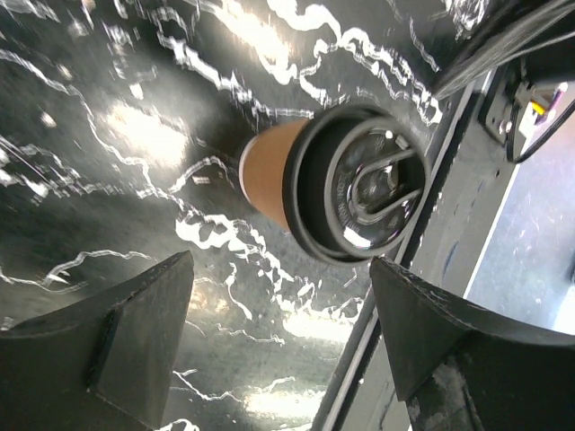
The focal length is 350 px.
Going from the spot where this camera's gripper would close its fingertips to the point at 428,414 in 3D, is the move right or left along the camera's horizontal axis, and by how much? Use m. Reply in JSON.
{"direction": "right", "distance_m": 0.039}

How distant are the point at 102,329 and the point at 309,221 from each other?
0.112 meters

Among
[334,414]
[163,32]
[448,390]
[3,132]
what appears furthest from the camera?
[334,414]

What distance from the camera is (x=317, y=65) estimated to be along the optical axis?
0.265 metres

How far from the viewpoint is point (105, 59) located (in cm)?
19.3

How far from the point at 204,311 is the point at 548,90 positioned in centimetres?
49.0

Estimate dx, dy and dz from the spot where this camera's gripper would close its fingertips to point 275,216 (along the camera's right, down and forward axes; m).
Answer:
(-0.006, -0.020, 0.057)

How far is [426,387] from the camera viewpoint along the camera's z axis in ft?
0.307

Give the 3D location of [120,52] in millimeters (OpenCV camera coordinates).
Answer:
(-95, -94, 196)

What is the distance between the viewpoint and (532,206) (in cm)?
48.9

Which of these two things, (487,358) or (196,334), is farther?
(196,334)

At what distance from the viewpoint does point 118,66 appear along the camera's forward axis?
0.196 metres

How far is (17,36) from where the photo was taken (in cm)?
17.2

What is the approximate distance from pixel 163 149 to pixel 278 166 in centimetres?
8.4

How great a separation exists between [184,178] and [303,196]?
97 millimetres

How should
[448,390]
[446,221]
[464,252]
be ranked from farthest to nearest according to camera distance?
[464,252] → [446,221] → [448,390]

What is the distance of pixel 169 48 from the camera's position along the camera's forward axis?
209mm

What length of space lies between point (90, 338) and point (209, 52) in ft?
0.655

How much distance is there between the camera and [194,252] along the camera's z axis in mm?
242

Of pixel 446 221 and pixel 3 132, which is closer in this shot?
pixel 3 132

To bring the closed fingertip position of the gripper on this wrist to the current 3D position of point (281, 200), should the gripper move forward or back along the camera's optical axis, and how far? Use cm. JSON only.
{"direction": "forward", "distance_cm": 2.6}

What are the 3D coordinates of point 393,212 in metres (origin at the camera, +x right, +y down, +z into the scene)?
(0.056, -0.003, 0.188)

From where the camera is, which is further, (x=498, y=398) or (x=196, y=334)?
(x=196, y=334)

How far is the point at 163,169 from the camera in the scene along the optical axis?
22.1cm

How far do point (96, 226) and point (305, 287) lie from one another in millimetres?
169

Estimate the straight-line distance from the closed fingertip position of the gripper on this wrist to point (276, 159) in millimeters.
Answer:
63

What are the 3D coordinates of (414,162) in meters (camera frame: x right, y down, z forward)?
(0.067, -0.030, 0.186)
